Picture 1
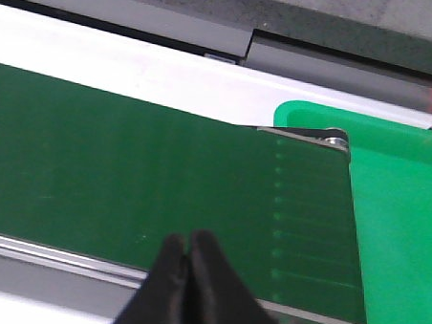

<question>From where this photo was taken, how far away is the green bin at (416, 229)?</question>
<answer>0.441 m</answer>
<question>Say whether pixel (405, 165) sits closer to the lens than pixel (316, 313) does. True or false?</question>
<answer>false</answer>
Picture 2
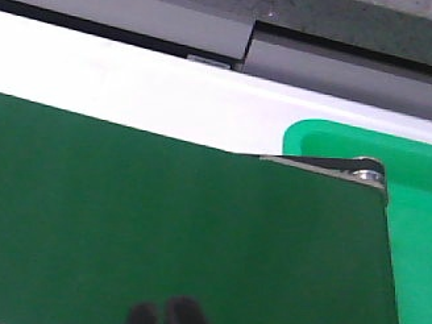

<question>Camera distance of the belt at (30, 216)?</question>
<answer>0.312 m</answer>
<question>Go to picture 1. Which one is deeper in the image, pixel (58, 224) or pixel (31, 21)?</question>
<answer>pixel (31, 21)</answer>
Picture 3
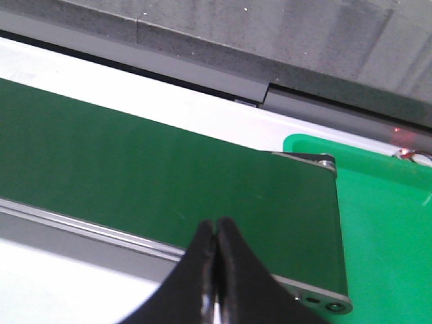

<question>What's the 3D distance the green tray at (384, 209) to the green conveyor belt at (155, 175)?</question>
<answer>0.316 m</answer>
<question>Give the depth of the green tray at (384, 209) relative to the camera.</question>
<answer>0.448 m</answer>
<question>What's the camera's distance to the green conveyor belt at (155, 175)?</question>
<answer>0.327 m</answer>
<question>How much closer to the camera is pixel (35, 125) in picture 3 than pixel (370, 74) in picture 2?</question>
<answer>0.219 m</answer>
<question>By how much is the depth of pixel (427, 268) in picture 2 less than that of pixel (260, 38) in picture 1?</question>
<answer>0.089 m</answer>
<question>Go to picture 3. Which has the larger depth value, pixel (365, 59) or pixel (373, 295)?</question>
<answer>pixel (365, 59)</answer>
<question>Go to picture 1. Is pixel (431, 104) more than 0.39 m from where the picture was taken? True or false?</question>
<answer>true</answer>
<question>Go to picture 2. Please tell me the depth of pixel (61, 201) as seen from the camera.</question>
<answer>0.324 m</answer>
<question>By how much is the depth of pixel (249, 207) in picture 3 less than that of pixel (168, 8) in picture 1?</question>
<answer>0.189 m</answer>
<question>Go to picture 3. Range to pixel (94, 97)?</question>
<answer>0.496 m</answer>
